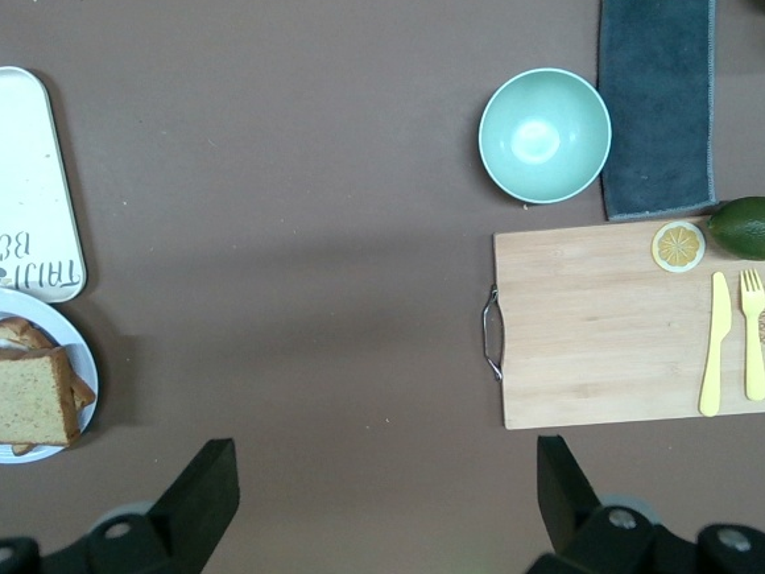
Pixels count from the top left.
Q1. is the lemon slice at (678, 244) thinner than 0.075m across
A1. yes

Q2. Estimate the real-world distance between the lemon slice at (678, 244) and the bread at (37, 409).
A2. 0.730m

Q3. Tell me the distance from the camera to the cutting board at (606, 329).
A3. 0.590m

